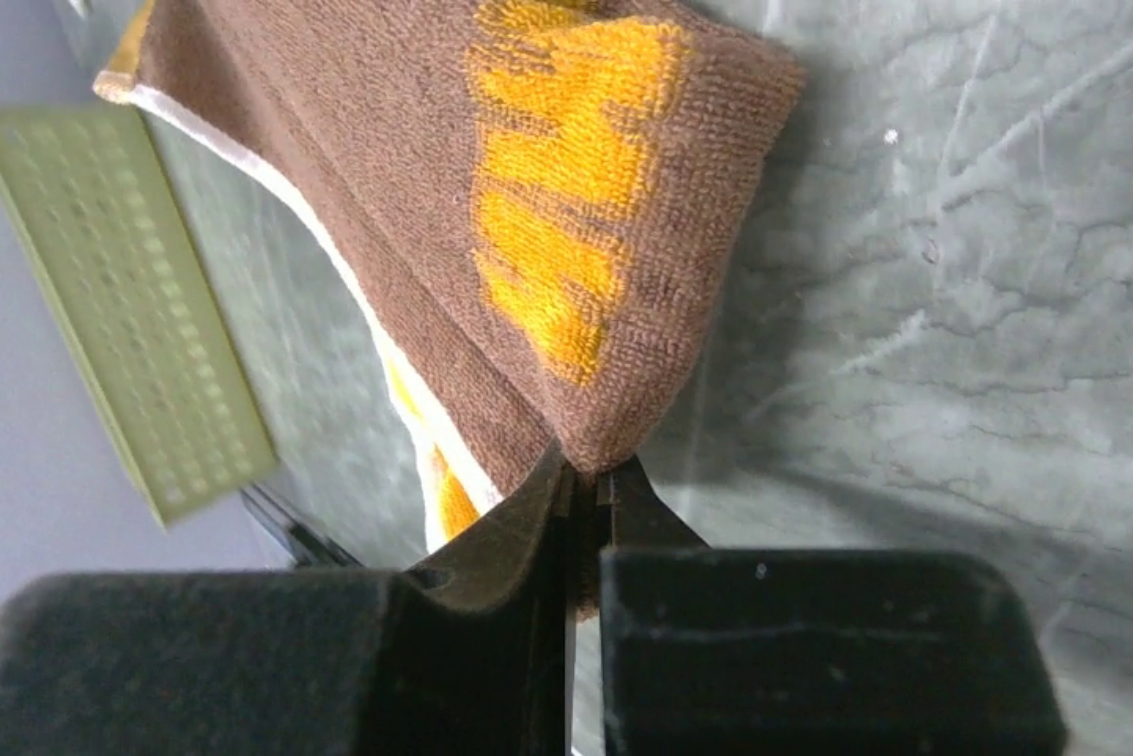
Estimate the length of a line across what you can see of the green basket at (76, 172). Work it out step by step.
Real size ≈ 26.8 cm
Edges: (50, 108), (213, 499)
Size in pixels = √((213 - 50)² + (499 - 108)²) = 424 px
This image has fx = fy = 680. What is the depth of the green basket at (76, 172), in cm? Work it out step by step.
Depth = focal length × real size / size in pixels = 680 × 26.8 / 424 = 43.0 cm
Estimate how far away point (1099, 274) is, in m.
0.09
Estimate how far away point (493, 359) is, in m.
0.15
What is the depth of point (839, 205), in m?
0.11
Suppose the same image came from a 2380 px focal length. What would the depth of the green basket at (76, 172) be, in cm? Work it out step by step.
Depth = focal length × real size / size in pixels = 2380 × 26.8 / 424 = 150.4 cm
